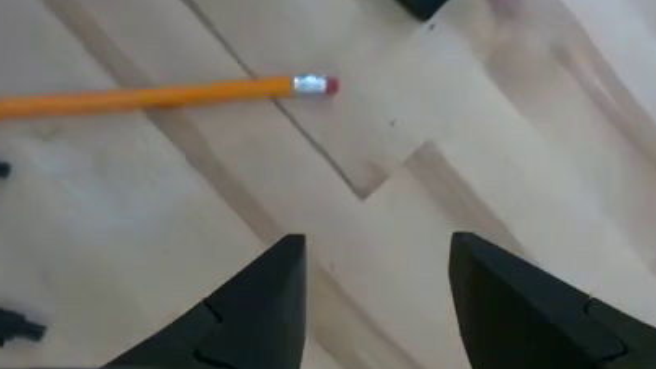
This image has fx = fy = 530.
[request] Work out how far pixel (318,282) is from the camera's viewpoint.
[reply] 0.230m
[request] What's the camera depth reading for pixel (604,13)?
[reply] 0.270m
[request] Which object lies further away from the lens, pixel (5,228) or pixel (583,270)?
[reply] Pixel (583,270)
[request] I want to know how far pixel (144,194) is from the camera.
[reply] 0.217m
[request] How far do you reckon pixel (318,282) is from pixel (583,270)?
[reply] 0.134m
